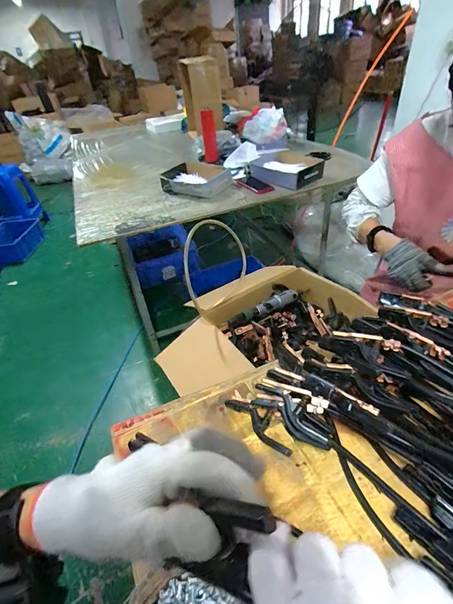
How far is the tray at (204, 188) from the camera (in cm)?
135.1
